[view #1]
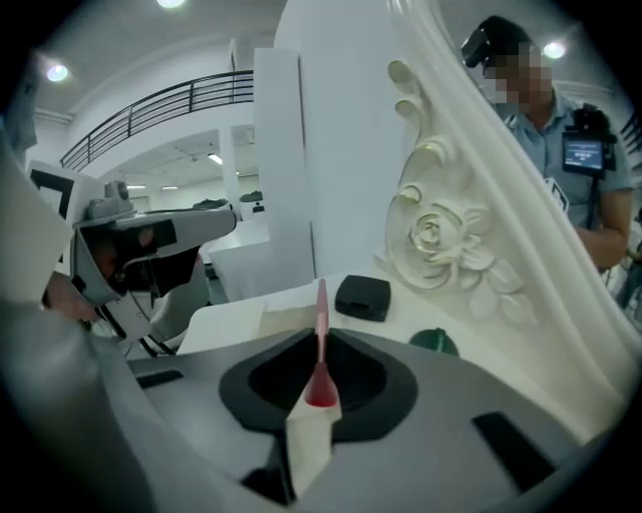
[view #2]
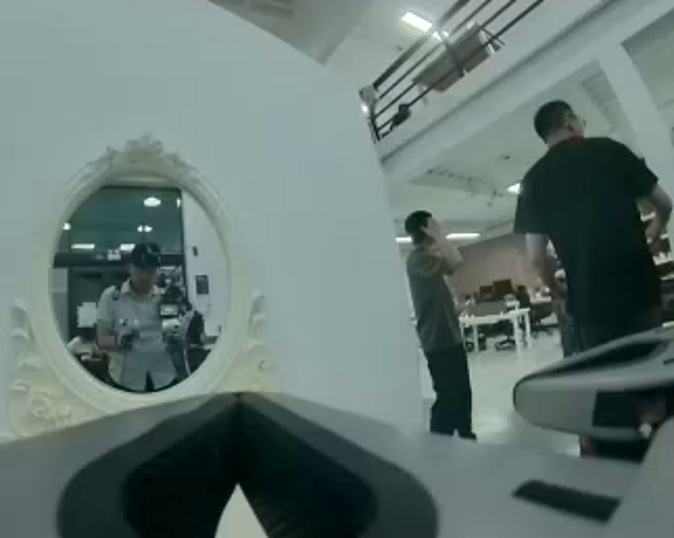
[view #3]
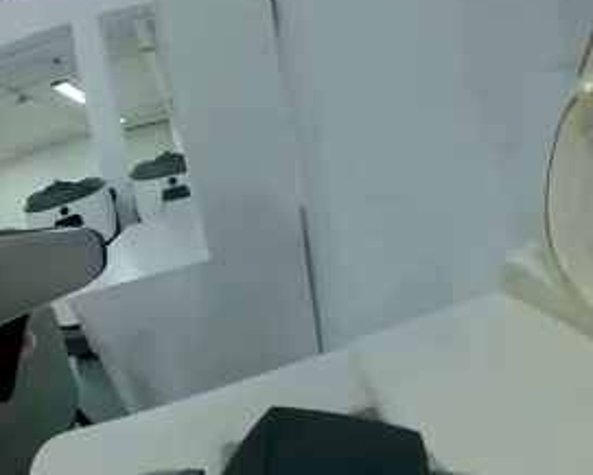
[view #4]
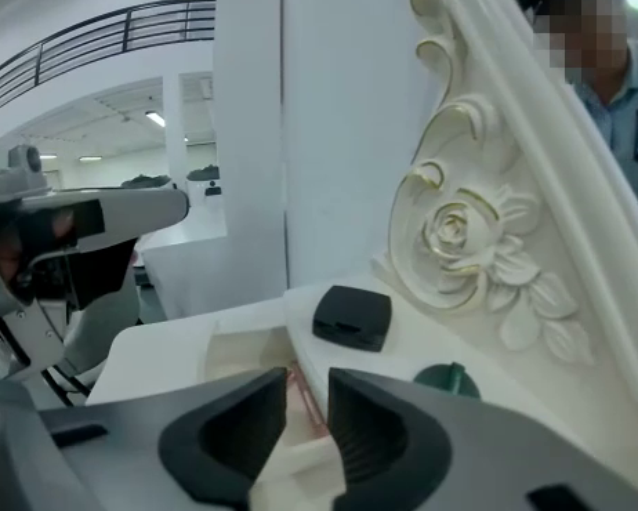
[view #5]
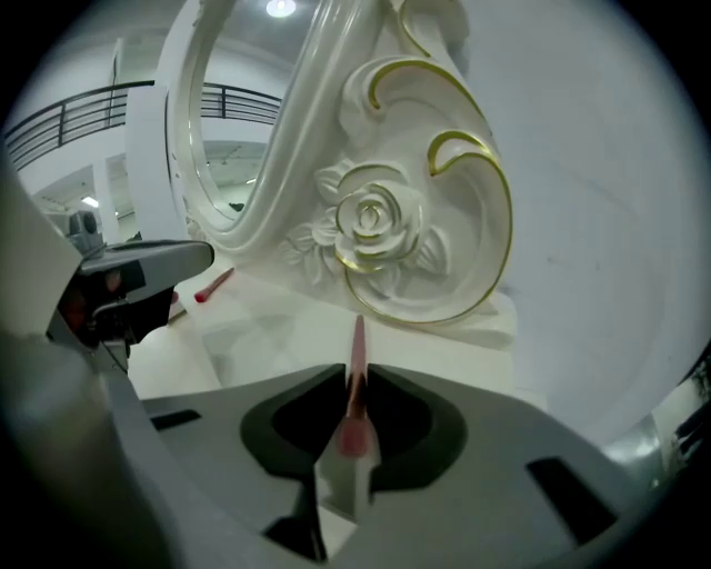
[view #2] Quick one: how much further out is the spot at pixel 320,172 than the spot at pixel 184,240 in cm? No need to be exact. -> 32 centimetres
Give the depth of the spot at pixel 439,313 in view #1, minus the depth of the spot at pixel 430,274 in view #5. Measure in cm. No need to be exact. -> 4 centimetres
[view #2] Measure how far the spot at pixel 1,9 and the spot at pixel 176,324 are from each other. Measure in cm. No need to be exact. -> 117 centimetres
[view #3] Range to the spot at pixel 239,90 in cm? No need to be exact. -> 72 centimetres
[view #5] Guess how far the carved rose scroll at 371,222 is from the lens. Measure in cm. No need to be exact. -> 10 centimetres
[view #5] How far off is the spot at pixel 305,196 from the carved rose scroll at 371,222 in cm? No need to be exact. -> 6 centimetres
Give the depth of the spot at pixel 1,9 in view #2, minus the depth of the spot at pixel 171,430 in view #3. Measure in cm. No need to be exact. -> 17 centimetres
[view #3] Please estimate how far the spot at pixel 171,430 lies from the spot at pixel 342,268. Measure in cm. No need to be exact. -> 46 centimetres
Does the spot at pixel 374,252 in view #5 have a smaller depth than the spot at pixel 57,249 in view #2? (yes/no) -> yes
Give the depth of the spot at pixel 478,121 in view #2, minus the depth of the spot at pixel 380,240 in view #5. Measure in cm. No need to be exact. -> 220 centimetres
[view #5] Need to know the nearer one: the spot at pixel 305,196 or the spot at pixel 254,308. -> the spot at pixel 305,196
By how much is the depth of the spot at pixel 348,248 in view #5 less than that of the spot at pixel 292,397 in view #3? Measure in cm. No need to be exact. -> 14 centimetres
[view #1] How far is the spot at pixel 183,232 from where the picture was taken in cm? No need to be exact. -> 9 centimetres
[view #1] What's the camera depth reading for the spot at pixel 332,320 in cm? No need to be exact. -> 16 centimetres
